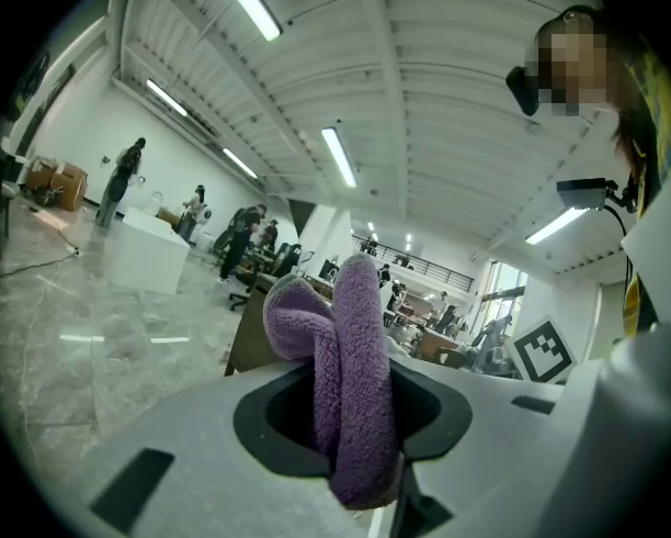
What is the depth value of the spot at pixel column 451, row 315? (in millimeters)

Estimated at 3238 millimeters.

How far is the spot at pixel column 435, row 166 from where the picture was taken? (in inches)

Close to 76.8 inches.

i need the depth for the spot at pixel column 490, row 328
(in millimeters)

The camera is 2789 millimeters from the spot at pixel column 490, row 328.

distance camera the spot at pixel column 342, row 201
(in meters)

4.193 meters from the camera.

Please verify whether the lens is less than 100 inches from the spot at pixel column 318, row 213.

No.

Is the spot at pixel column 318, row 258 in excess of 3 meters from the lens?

Yes.

